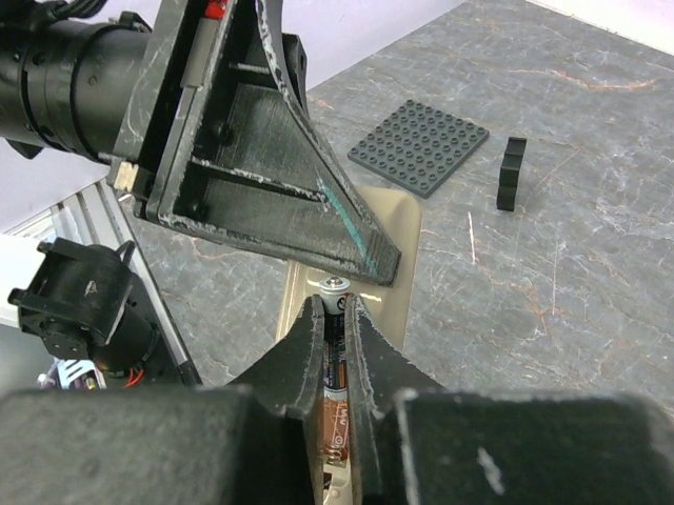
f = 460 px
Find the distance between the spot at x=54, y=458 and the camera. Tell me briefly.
The spot at x=54, y=458 has a depth from the camera of 31mm.
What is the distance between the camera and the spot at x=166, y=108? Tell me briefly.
The z-distance from the camera to the spot at x=166, y=108 is 161mm.
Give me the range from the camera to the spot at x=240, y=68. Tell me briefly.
The range from the camera to the spot at x=240, y=68 is 163mm.
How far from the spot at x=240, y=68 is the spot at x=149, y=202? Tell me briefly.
Straight-line distance, the spot at x=149, y=202 to the spot at x=240, y=68: 58mm.
